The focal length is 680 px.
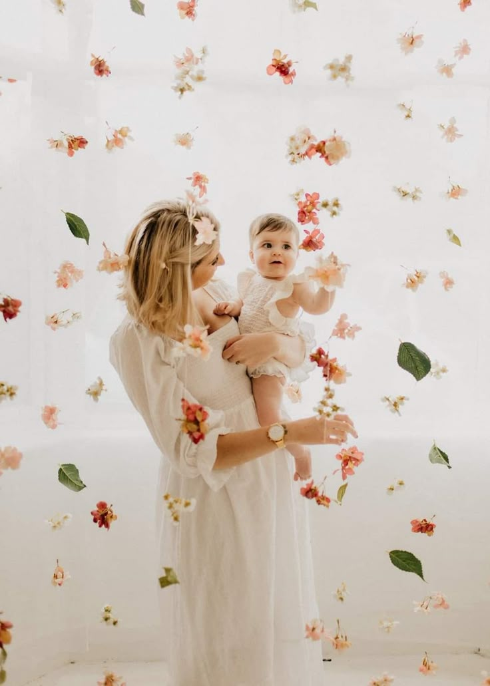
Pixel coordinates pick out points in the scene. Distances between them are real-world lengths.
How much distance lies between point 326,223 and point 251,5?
23.1 inches

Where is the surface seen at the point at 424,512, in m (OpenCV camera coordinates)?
(0.54, 0.51, 2.04)

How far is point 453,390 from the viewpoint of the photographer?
6.56 ft

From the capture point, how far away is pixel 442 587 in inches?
82.0

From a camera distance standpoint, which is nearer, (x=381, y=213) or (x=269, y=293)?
(x=269, y=293)

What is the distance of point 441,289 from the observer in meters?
1.98

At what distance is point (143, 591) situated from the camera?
2025 millimetres

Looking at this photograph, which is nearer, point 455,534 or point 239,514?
point 239,514

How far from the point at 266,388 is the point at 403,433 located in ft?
2.10

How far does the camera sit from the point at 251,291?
1.59m

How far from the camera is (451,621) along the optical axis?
81.7 inches

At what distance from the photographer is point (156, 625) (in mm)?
2035

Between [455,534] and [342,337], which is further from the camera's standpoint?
[455,534]

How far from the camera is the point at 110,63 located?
5.75ft

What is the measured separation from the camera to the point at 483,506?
2072 millimetres

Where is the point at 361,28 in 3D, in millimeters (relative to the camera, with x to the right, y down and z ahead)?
(302, -819, 1766)

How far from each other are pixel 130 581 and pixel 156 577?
78 mm

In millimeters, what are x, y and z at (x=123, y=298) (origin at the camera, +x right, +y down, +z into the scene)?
(-262, -96, 1462)

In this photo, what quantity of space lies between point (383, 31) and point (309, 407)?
102cm

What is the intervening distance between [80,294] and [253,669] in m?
1.06

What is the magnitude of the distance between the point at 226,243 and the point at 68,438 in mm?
713
